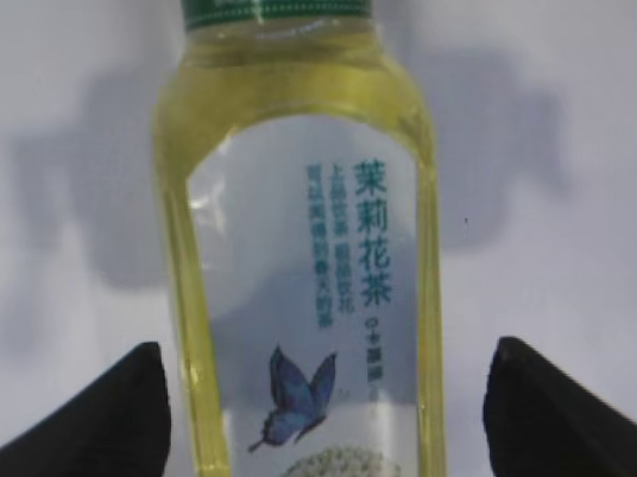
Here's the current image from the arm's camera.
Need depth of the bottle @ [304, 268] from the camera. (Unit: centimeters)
~11.0 cm.
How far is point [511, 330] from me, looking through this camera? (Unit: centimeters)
~19.2 cm.
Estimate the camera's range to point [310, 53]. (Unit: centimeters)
~11.0 cm.
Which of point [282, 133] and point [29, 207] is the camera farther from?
Point [29, 207].
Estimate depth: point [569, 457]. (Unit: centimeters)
~8.5 cm.
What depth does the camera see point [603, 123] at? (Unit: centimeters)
~18.1 cm.
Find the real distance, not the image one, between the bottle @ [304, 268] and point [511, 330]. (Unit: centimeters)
~10.8 cm.
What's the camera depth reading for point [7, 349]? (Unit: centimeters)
~16.7 cm.
